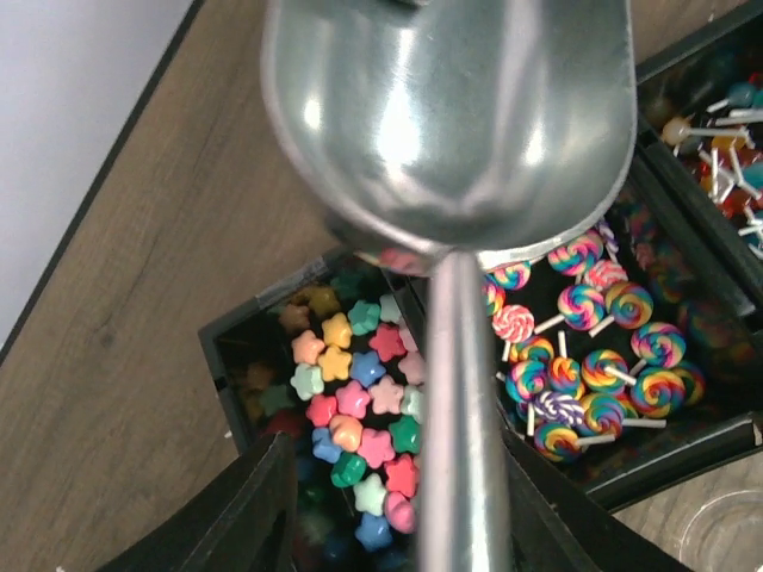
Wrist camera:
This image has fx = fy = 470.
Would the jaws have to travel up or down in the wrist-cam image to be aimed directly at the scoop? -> up
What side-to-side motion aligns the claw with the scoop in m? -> right 0.013 m
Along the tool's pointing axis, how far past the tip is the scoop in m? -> roughly 0.024 m
